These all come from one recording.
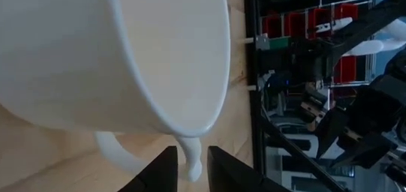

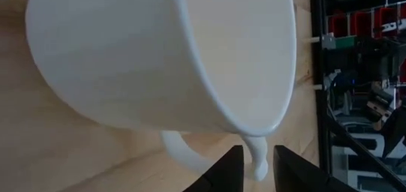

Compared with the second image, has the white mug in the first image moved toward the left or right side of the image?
Left
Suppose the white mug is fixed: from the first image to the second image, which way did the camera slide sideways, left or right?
Left
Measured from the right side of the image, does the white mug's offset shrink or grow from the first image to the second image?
Shrink
